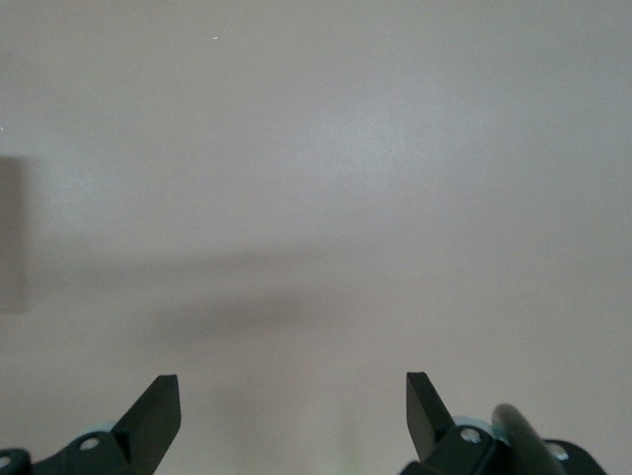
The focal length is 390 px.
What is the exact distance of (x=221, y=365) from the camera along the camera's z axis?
646 millimetres

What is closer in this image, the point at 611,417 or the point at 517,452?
the point at 517,452

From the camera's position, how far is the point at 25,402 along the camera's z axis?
0.66 m

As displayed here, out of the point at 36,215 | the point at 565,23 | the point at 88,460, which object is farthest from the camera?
the point at 36,215

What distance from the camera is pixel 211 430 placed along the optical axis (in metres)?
0.66

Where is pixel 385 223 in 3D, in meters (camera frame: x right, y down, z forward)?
(0.110, -0.023, 0.614)

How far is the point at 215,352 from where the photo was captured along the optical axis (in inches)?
25.35

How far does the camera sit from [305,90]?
1.946ft

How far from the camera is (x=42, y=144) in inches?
23.99

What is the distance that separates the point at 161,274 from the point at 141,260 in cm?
4.1

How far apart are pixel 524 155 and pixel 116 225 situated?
0.66m

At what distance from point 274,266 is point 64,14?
50.2cm

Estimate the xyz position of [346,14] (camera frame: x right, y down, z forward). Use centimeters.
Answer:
(4.6, -33.6, 57.9)

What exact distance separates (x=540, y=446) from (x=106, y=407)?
738 millimetres

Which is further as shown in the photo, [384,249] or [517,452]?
[384,249]

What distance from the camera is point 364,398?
64.9cm

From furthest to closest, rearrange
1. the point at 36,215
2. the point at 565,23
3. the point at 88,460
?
the point at 36,215, the point at 565,23, the point at 88,460

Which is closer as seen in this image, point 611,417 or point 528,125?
point 528,125

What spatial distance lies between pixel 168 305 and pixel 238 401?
0.659 ft

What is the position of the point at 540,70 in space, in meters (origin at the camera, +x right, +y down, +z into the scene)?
(0.343, -0.255, 0.582)

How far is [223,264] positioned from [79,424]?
38.3cm

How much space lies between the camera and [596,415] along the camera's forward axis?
0.65 meters

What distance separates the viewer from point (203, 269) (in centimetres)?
62.8
